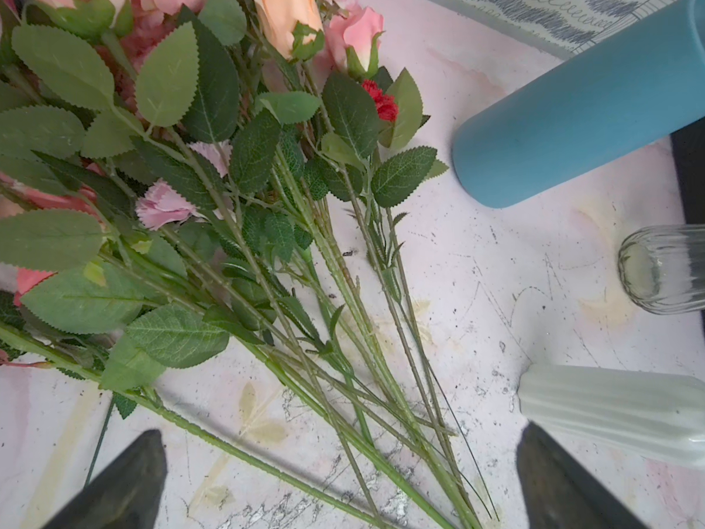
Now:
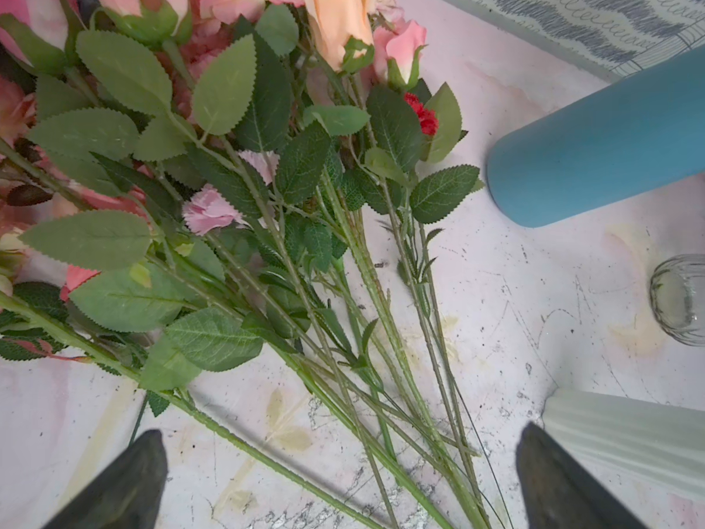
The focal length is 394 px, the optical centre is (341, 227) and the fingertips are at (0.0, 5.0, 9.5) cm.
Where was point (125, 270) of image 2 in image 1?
[78, 271]
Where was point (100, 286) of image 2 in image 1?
[53, 288]
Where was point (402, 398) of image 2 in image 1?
[376, 384]
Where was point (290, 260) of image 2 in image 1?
[250, 250]
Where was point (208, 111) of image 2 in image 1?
[152, 102]
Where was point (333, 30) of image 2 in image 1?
[280, 16]
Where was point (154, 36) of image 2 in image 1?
[91, 28]
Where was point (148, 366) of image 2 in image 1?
[109, 367]
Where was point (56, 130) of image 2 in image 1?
out of view
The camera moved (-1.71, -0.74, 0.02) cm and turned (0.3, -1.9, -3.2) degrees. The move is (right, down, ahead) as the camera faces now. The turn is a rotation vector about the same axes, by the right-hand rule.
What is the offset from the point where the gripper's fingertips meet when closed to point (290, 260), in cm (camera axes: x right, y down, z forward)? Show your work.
Same point in image 1: (250, 250)
Lens distortion: small
Without the rotation = (250, 250) rotated by (-0.3, 1.9, 3.2) degrees = (262, 247)
Shift in x = 262 - 290 = -28 px
Pixels from centre = 262 - 341 = -79 px
Depth = (focal length · move right - pixels from centre · move ahead) / shift = (394 · (-1.71) - (-79) · 0.02) / (-28) = (-673.74 - (-1.58)) / (-28) = -672.16 / (-28) = 24.0 cm
Right of the camera = (x - centre x) · depth / focal length = (290 - 341) · 24.0 / 394 = -3.1 cm
Down from the camera = (y - centre y) · depth / focal length = (260 - 227) · 24.0 / 394 = 2.0 cm
From the fingertips = (right, down, depth) - fingertips = (-3.1, 2.0, 24.0) - (0.0, 5.0, 9.5) = (-3.1, -3.0, 14.5) cm
Would closing now pinch that exact spot? no
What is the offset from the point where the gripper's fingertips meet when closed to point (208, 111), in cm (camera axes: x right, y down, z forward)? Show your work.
Same point in image 1: (152, 102)
Lens distortion: small
Without the rotation = (152, 102) rotated by (-0.3, 1.9, 3.2) degrees = (175, 96)
Shift in x = 175 - 208 = -33 px
Pixels from centre = 175 - 341 = -166 px
Depth = (focal length · move right - pixels from centre · move ahead) / shift = (394 · (-1.71) - (-166) · 0.02) / (-33) = (-673.74 - (-3.32)) / (-33) = -670.42 / (-33) = 20.3 cm
Right of the camera ≈ -6.9 cm
Down from the camera ≈ -5.6 cm
From the fingertips = (right, down, depth) - fingertips = (-6.9, -5.6, 20.3) - (0.0, 5.0, 9.5) = (-6.9, -10.6, 10.8) cm
Would closing now pinch that exact spot? no
